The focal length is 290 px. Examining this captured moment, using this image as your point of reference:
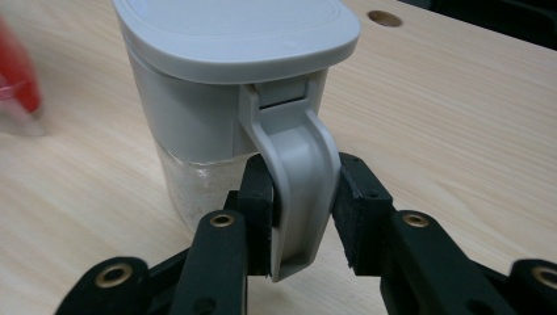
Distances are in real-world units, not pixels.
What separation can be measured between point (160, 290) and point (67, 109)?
0.674ft

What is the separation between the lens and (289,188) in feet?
0.286

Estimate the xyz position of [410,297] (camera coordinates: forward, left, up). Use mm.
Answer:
(66, -31, -32)

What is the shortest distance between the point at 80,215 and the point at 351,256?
15.4cm

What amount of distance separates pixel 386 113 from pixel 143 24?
0.225 m

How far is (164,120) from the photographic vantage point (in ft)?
0.292

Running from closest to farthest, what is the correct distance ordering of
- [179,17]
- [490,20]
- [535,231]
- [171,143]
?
[179,17] → [171,143] → [535,231] → [490,20]

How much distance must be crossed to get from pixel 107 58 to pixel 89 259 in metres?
0.188

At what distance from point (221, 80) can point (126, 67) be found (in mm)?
226

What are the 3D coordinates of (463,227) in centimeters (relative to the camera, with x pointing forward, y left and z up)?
(18.6, -12.2, -4.6)

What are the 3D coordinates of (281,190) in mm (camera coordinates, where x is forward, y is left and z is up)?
(83, -1, -10)

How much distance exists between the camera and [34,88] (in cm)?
19.5

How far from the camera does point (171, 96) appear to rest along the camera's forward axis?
8.1 centimetres

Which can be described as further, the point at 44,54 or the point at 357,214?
the point at 44,54

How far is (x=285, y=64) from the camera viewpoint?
0.230 feet

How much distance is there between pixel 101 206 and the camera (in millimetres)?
165

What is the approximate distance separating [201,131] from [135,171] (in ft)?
0.385

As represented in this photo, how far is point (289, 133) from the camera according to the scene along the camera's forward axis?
9.0 cm

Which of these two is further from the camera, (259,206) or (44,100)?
(44,100)

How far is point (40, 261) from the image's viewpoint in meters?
0.143

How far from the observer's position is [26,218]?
15.6 centimetres

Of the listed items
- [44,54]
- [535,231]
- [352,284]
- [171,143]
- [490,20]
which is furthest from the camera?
[490,20]

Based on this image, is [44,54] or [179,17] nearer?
[179,17]
